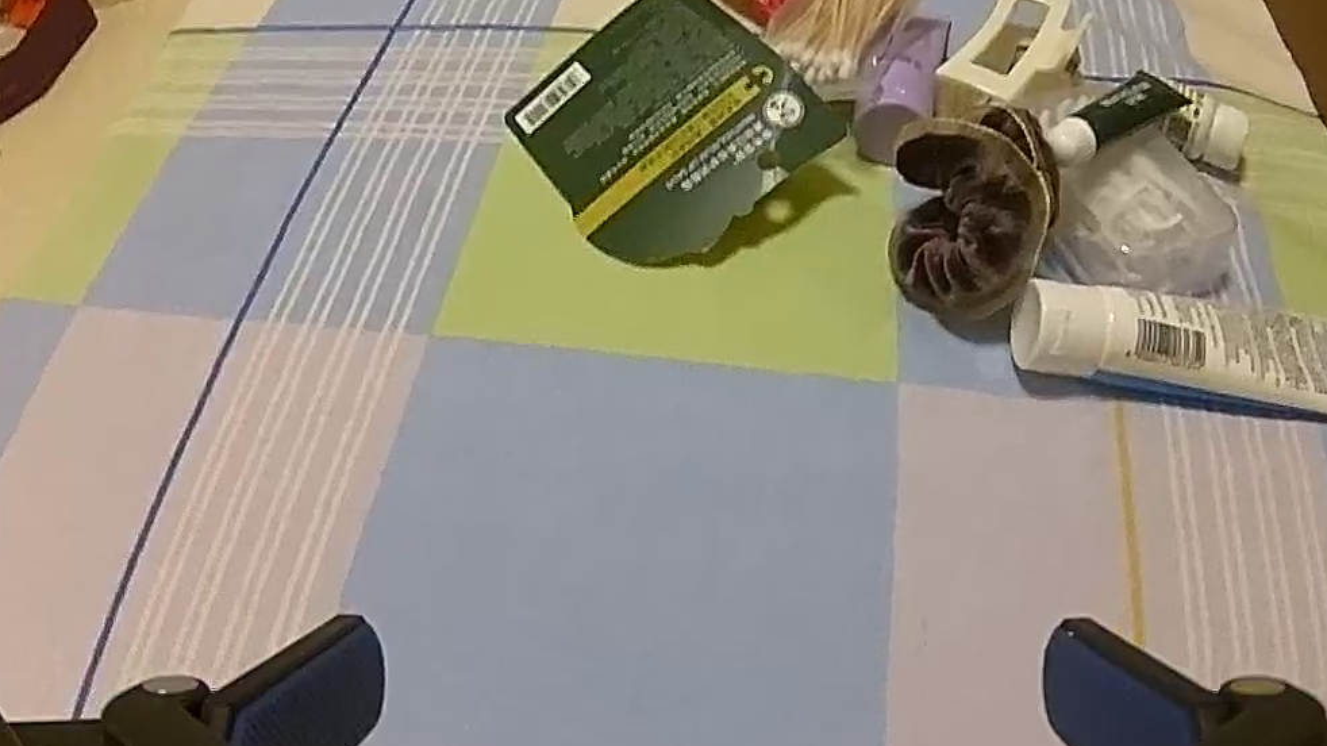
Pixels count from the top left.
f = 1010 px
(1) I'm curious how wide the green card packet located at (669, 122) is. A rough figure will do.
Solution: ~0.09 m
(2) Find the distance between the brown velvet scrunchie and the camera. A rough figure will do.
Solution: ~0.29 m
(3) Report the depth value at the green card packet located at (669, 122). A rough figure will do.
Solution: ~0.34 m
